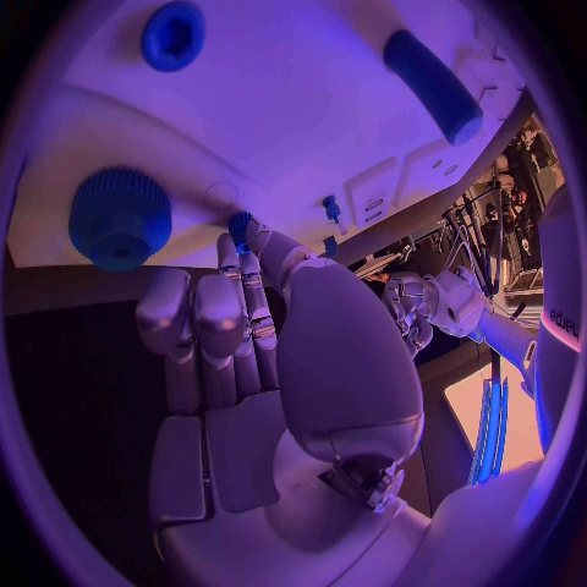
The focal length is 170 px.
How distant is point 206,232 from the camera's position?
4.64 inches

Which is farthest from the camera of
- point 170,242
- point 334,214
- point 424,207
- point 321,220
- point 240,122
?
point 424,207

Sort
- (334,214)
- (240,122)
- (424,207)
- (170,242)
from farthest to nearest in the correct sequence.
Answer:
(424,207), (334,214), (170,242), (240,122)

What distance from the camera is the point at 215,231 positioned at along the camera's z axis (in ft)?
0.40

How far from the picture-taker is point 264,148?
7.2 cm

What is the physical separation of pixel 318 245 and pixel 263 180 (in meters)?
0.17

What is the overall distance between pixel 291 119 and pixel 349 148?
5.1 centimetres

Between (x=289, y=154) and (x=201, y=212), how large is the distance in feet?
0.21

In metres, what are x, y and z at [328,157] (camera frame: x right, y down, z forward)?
(0.026, -0.072, 0.094)

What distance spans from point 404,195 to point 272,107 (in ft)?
0.67

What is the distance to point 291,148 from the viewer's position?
0.258 feet

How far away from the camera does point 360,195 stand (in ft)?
0.46

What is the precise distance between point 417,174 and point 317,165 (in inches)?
5.08

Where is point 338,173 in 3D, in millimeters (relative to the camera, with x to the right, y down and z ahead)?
(38, -75, 113)

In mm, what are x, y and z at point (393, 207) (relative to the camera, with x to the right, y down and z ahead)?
(152, -99, 200)

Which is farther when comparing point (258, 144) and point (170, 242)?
point (170, 242)

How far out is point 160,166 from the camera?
0.180ft

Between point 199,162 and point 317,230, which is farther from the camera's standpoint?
point 317,230

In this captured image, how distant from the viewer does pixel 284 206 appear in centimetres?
13.1

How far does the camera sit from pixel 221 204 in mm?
100

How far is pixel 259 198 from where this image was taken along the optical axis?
11.1 centimetres

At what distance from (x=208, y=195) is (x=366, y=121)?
10.1 centimetres

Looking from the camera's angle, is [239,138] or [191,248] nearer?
[239,138]
